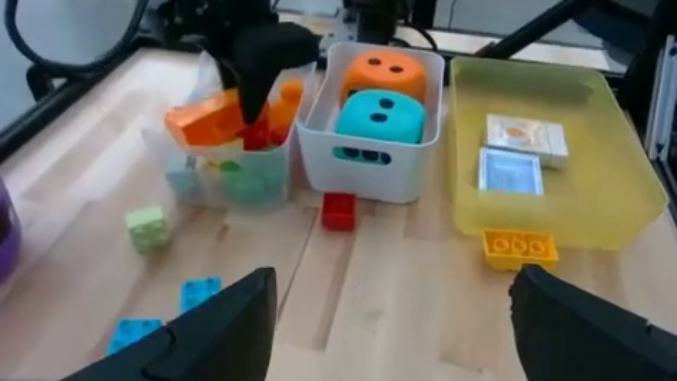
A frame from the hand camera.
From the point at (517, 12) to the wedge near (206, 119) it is 0.85m.
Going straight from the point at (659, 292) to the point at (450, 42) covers 0.50m.
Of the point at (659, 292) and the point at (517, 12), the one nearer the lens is the point at (659, 292).
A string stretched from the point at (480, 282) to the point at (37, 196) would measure 0.45m.
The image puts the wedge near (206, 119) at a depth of 0.44m.
